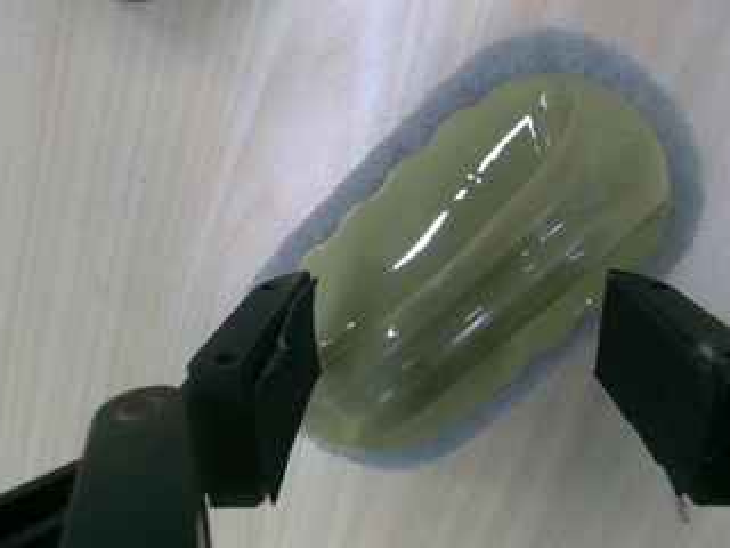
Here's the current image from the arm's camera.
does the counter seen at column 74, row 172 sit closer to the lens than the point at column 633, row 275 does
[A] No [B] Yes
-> A
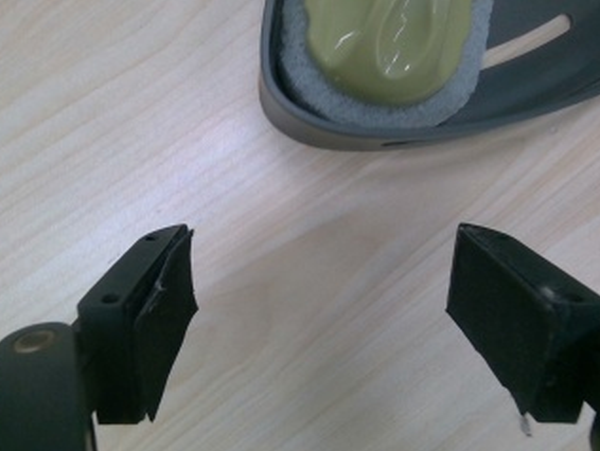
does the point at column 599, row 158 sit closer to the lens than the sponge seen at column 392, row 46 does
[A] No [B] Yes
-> A
